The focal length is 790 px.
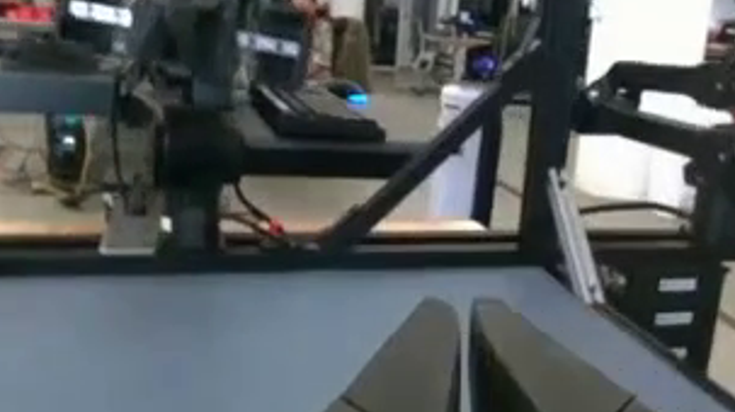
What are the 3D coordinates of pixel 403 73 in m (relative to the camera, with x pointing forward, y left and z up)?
(4.032, -0.188, 0.680)

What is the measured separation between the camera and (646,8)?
3682mm

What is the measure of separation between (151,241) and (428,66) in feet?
11.308

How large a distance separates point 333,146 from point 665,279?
47.8 cm

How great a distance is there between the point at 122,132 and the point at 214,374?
0.286 metres

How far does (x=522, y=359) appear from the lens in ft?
0.274

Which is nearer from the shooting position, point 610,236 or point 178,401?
point 178,401

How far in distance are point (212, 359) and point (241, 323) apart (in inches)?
2.73

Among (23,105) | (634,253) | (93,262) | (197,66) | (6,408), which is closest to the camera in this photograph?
(6,408)

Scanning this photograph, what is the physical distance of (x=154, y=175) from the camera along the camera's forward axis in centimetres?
73.8

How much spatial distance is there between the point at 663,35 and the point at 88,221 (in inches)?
134.72

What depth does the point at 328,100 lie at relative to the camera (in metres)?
1.243

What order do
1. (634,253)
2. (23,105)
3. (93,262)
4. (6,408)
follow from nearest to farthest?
1. (6,408)
2. (93,262)
3. (634,253)
4. (23,105)

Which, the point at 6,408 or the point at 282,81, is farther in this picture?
the point at 282,81

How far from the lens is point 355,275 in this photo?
773mm

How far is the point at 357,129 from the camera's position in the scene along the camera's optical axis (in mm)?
1122

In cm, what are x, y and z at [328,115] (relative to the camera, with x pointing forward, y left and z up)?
(112.4, 5.5, 13.0)

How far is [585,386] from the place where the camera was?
0.076 metres

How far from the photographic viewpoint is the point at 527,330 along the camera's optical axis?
0.092 meters

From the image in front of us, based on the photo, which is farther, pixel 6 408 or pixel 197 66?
pixel 197 66

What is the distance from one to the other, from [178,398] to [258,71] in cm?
25.2

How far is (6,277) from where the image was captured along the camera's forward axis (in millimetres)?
705

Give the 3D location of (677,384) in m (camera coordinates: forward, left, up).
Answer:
(0.592, -0.237, -0.136)
